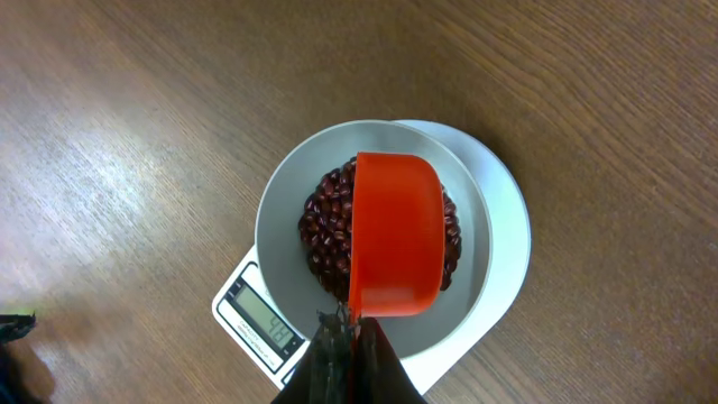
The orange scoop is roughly 3 centimetres across.
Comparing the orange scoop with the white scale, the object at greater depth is the white scale.
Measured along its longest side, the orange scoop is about 5 centimetres.
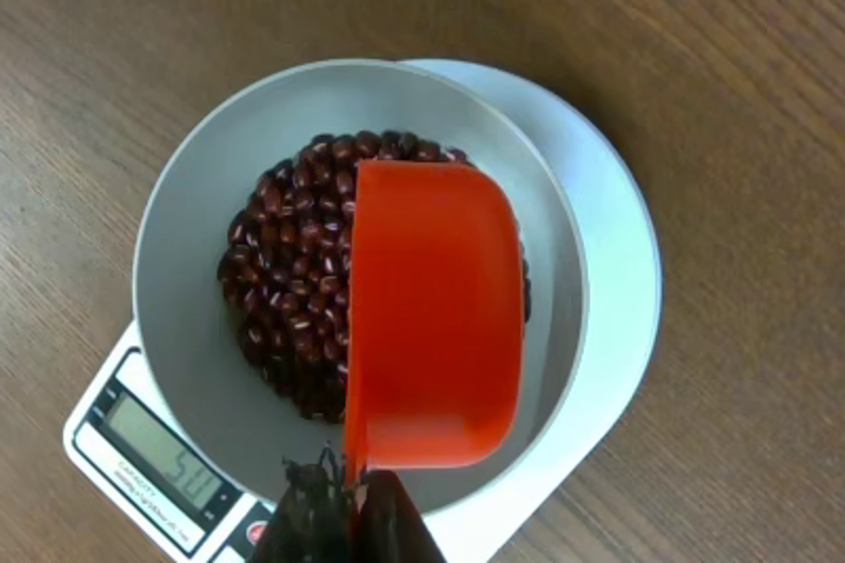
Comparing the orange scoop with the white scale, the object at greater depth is the white scale.
